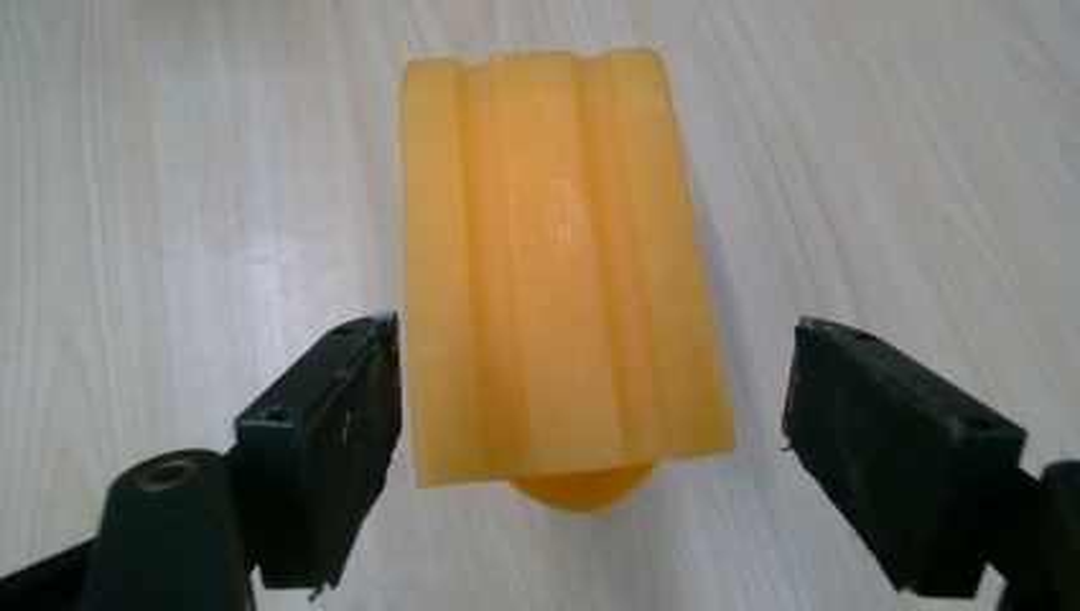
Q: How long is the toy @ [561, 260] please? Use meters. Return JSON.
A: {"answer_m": 0.123}
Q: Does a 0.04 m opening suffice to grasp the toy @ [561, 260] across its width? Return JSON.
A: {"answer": false}
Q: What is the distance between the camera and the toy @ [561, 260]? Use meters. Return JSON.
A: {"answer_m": 0.131}
